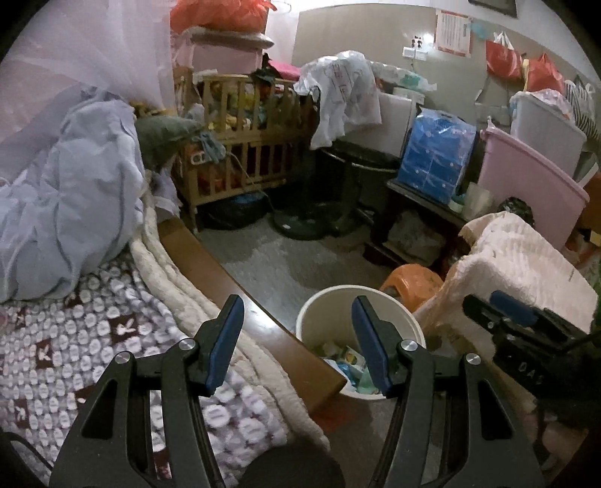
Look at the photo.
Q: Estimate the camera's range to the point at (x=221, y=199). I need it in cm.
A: 116.4 centimetres
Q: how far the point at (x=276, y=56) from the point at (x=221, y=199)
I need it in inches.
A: 57.7 inches
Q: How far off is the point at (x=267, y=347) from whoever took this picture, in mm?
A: 272 millimetres
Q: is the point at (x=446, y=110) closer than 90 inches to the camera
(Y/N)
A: Y
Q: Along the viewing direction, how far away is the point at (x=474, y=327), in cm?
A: 43.5 centimetres
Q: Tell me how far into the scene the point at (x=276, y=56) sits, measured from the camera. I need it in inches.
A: 59.9 inches
